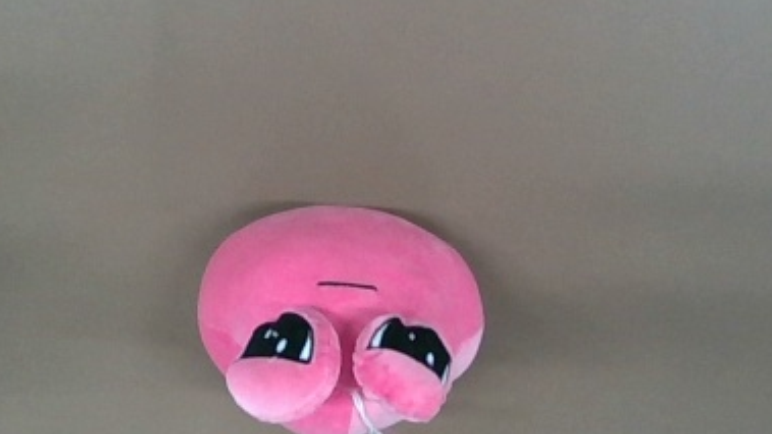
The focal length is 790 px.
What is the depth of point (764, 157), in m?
0.558
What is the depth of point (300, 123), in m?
0.561
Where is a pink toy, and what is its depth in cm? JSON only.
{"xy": [341, 316], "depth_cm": 43.6}
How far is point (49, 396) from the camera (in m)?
0.621
